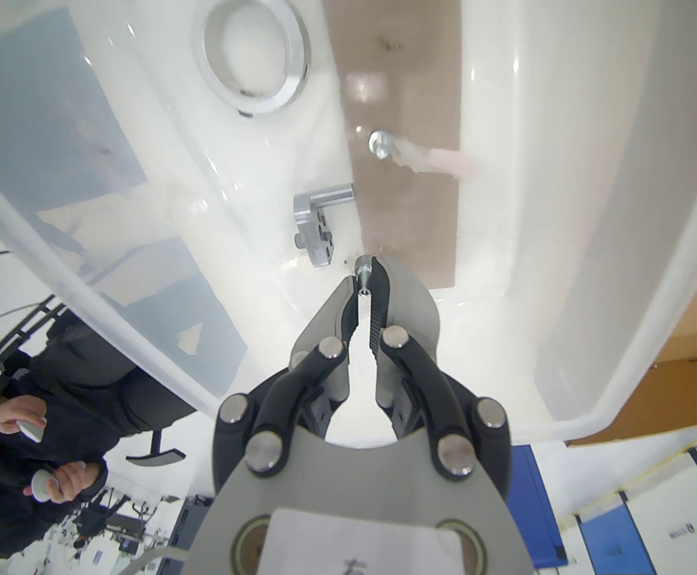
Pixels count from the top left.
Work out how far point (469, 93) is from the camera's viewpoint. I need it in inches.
Maybe 4.9 inches.
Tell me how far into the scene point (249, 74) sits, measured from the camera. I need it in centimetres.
The camera is 11.8 centimetres from point (249, 74).
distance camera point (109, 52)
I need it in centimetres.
About 11.0 centimetres from the camera.
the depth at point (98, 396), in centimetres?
64.9 centimetres, roughly.
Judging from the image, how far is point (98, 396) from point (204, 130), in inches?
Estimated: 36.2 inches.
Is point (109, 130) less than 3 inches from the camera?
No.
